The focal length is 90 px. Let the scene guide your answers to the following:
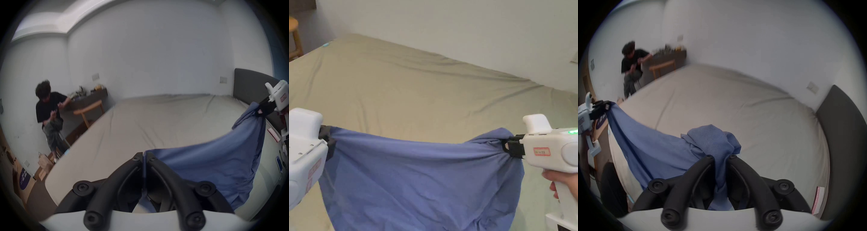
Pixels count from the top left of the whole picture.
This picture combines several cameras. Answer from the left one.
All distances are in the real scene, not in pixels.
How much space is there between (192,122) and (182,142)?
21.9 centimetres

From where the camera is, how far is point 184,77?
3.491ft

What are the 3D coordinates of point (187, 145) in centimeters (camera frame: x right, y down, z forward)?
(22.5, 15.6, 39.8)

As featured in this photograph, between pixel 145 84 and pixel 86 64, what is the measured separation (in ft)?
3.970

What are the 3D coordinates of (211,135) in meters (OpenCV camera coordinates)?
(0.406, 0.122, 0.406)

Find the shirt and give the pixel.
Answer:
(211, 169)

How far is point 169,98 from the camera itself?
1070mm

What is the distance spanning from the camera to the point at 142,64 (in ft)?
3.560

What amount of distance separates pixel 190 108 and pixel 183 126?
30.5cm

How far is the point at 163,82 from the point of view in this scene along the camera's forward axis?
1165mm

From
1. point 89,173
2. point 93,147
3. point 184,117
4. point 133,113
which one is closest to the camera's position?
point 89,173

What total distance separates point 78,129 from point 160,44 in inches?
89.50

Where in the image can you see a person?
[48, 112]

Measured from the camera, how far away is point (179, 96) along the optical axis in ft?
3.614

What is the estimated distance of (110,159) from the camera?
1.280ft

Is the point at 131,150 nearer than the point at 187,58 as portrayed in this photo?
Yes

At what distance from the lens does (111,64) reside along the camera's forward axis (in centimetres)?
114.5

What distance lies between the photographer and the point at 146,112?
82.4cm

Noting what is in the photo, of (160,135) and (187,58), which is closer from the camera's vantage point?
(160,135)
